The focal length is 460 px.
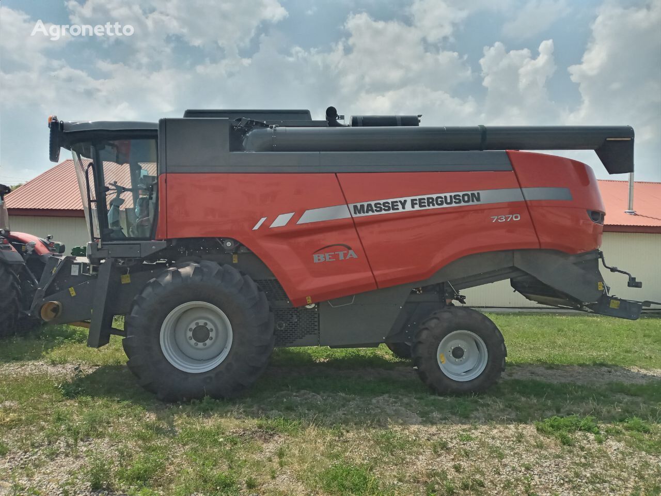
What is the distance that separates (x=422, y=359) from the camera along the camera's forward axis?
5414mm

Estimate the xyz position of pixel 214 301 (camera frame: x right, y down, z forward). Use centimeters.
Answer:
(-128, 60, 510)

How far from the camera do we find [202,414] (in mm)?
4648

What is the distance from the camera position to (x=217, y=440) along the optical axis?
3967mm

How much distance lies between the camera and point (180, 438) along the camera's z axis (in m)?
3.99

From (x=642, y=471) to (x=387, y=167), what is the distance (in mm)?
3800

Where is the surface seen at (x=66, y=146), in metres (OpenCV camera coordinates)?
(-3.32, -1.28, 5.79)

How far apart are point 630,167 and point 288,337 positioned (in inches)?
198

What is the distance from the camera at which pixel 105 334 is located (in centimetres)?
542

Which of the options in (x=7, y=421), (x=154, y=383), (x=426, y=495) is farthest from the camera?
(x=154, y=383)

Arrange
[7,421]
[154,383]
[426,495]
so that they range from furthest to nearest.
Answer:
[154,383]
[7,421]
[426,495]

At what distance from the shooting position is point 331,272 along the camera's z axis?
5.43 metres

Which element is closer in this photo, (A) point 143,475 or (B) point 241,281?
(A) point 143,475

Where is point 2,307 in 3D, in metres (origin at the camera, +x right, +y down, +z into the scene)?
(-5.15, 0.94, 7.23)

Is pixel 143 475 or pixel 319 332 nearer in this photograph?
pixel 143 475

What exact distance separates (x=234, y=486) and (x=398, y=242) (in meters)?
3.21

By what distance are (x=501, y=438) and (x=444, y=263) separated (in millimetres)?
2063

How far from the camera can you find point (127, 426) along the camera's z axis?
13.9ft

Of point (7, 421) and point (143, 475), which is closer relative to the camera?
point (143, 475)

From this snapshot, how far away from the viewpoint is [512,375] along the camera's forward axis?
6680 mm

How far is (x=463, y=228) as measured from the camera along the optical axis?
557 cm

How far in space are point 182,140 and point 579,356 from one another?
7287mm

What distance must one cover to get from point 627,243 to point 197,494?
17.2 metres
